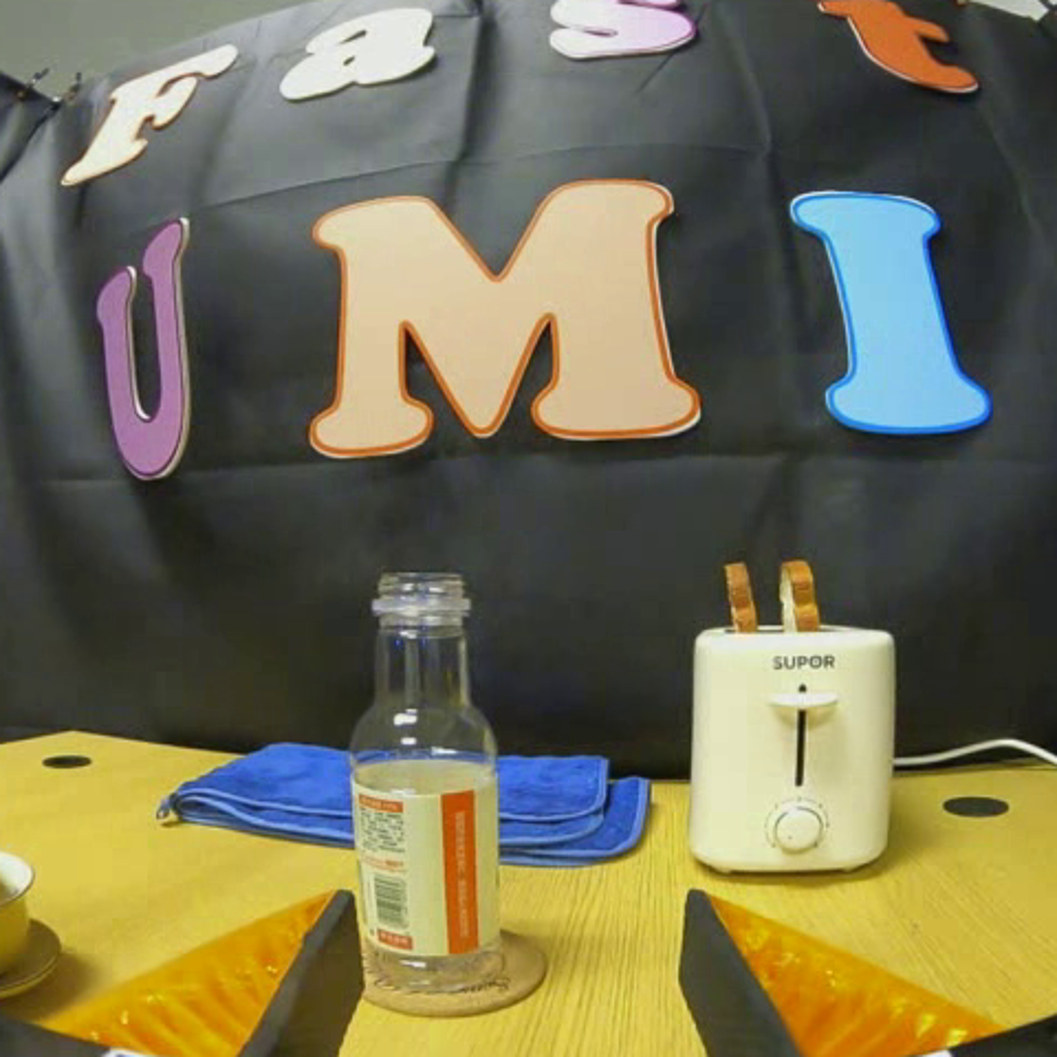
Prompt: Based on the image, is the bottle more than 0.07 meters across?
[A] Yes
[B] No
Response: [B]

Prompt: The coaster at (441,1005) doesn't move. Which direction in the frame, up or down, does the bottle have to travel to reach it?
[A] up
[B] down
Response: [B]

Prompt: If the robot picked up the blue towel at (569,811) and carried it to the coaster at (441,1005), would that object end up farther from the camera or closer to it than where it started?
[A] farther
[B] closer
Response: [B]

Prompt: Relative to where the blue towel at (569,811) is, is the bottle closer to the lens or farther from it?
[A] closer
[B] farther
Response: [A]

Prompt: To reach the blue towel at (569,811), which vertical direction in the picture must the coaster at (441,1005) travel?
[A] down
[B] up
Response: [B]

